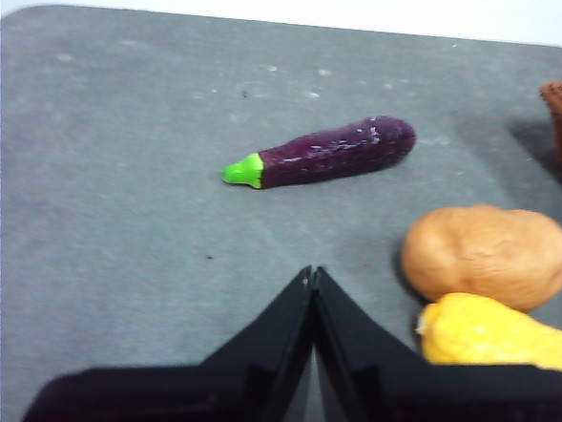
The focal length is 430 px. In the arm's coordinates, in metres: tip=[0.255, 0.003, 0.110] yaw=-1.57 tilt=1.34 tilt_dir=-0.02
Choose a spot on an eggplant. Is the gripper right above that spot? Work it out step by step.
Eggplant: pixel (369, 144)
Spot straight below the gripper: below the image
Offset right in the image ≈ 0.053 m
Offset up in the image ≈ 0.219 m
Image right, in the arm's axes = (cos(yaw), sin(yaw)) = (cos(-1.57), sin(-1.57)) = (0.001, -1.000)
Image up, in the arm's axes = (-sin(yaw), cos(yaw)) = (1.000, 0.001)
Move = offset right · image right + offset up · image up = 0.053 · (0.001, -1.000) + 0.219 · (1.000, 0.001) = (0.219, -0.053) m
Goal = tip + move = (0.255, 0.003) + (0.219, -0.053) = (0.474, -0.050) m
Distance to move = √(0.219² + (-0.053)²) = 0.225 m
Lined up (within 0.02 m)? 0.225 ≥ 0.02, so no
